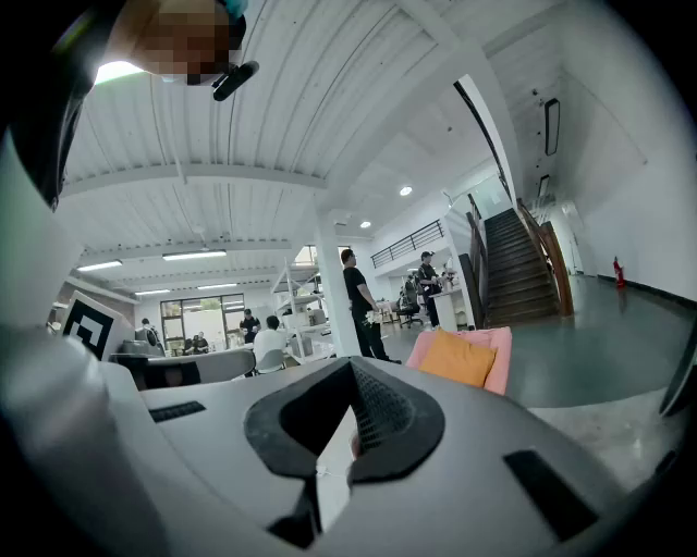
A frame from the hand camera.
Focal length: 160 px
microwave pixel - Not in the image.
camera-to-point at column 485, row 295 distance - 259 cm.
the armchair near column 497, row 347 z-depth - 63 cm.
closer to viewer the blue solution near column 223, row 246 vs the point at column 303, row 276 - Not in this picture.
